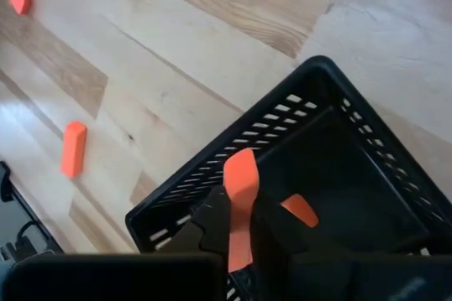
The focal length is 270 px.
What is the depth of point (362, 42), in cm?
14.3
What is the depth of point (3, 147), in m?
0.389
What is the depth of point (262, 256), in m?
0.076
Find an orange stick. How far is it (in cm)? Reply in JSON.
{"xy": [75, 133], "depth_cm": 27.5}
